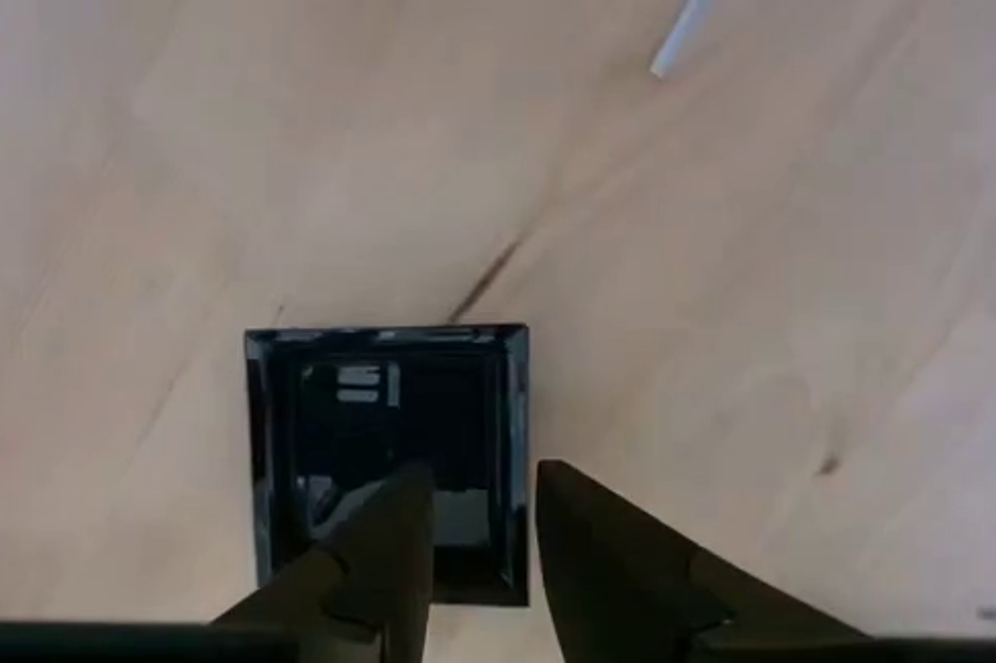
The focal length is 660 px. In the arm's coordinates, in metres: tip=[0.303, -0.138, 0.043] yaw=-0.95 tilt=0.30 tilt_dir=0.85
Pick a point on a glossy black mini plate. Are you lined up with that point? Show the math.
Glossy black mini plate: pixel (376, 398)
Spot straight below the gripper: (459, 450)
Offset right in the picture: about -0.018 m
Offset up in the picture: about 0.012 m
Picture right, in the arm's axes = (cos(yaw), sin(yaw)) = (cos(-0.95), sin(-0.95)) = (0.582, -0.813)
Picture up, in the arm's axes = (-sin(yaw), cos(yaw)) = (0.813, 0.582)
Move = offset right * picture right + offset up * picture up = -0.018 * (0.582, -0.813) + 0.012 * (0.813, 0.582) = (-0.001, 0.022) m
Goal = tip + move = (0.303, -0.138) + (-0.001, 0.022) = (0.302, -0.116) m
Length of the move = sqrt((-0.001)^2 + 0.022^2) = 0.022 m
Lined up (within 0.02 m)? 0.022 >= 0.02, so no
